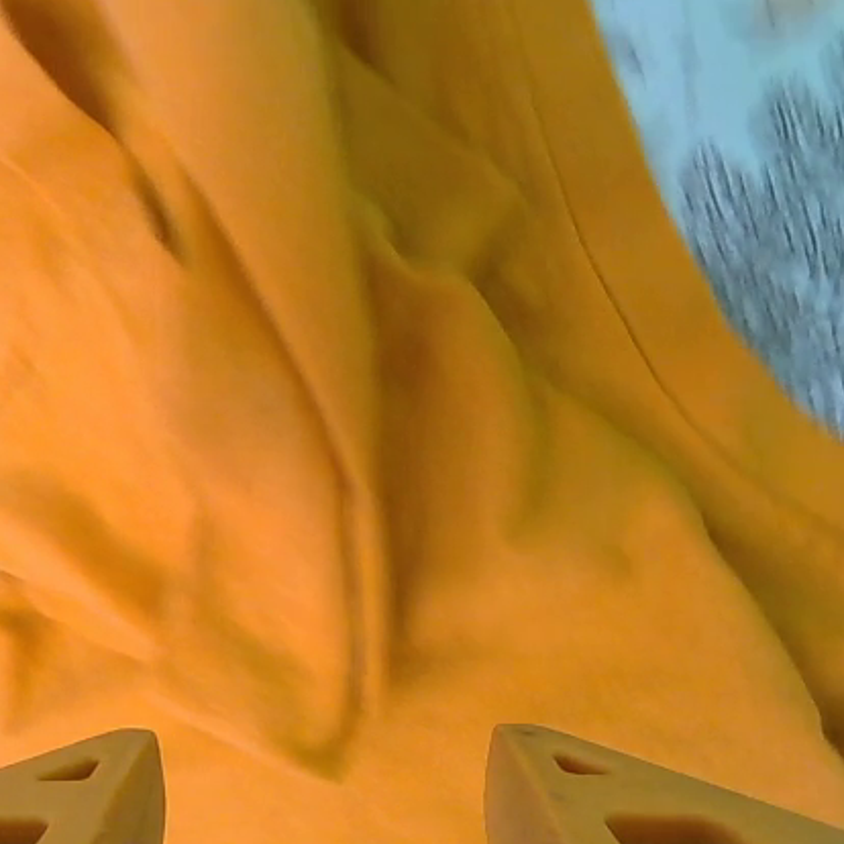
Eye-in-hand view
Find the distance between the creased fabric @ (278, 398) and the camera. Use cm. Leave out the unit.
15.8

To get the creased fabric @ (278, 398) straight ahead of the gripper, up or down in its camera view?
up

